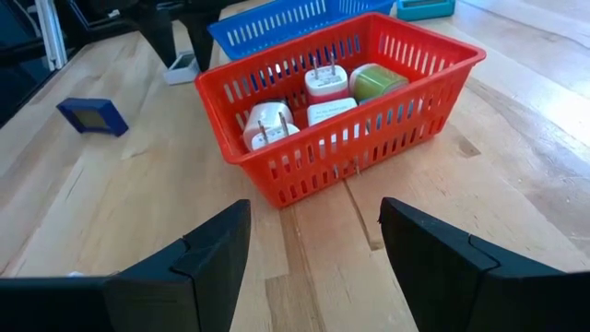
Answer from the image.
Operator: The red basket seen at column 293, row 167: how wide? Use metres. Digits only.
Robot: 0.152
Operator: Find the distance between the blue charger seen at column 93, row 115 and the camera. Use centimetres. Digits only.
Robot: 28.5
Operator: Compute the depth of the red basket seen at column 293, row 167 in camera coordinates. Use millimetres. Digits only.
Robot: 161
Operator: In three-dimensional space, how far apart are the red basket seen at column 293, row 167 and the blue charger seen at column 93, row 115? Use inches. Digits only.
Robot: 9.2
